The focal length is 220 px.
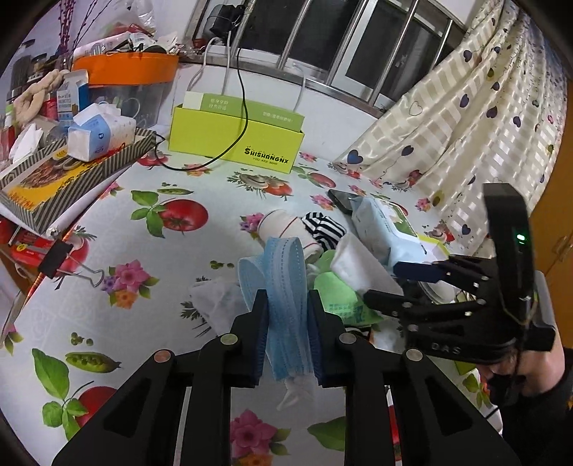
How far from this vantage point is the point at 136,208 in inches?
9.42

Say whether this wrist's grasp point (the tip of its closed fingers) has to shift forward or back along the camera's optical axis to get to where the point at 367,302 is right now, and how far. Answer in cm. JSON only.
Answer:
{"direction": "forward", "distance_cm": 5.3}

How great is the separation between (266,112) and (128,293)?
377mm

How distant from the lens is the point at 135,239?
0.205 metres

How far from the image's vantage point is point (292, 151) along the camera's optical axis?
42.9 cm

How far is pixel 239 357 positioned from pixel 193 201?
0.263 metres

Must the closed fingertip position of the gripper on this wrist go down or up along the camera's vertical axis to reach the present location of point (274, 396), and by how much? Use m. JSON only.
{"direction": "down", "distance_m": 0.089}

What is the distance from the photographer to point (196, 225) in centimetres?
25.7

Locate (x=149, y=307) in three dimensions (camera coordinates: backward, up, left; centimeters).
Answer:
(-16.1, -5.9, 12.0)

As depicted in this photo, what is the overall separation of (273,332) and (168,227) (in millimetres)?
192

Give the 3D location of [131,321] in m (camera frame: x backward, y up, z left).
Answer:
(-0.145, -0.068, 0.131)

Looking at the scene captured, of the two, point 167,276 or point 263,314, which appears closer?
point 263,314

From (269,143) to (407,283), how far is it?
1.159 ft

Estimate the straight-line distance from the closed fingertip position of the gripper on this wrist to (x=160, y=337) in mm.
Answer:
112

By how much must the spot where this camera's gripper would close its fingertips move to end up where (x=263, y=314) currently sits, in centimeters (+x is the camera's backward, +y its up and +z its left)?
(3.3, 0.1, 1.0)

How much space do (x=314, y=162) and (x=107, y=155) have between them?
52.0 cm

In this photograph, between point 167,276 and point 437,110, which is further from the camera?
point 437,110

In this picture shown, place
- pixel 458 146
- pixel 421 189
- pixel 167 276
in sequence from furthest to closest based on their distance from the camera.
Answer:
pixel 421 189
pixel 458 146
pixel 167 276

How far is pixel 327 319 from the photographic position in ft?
0.295

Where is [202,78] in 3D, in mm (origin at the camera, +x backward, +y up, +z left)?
(-452, 443, 225)

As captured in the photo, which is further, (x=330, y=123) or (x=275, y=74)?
(x=330, y=123)

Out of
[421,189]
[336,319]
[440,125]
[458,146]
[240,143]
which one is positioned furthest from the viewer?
[421,189]

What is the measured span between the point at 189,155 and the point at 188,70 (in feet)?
0.988

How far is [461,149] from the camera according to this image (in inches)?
21.43

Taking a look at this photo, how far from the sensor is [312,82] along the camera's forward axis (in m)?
0.485

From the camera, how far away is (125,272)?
0.570ft

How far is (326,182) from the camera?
50.5cm
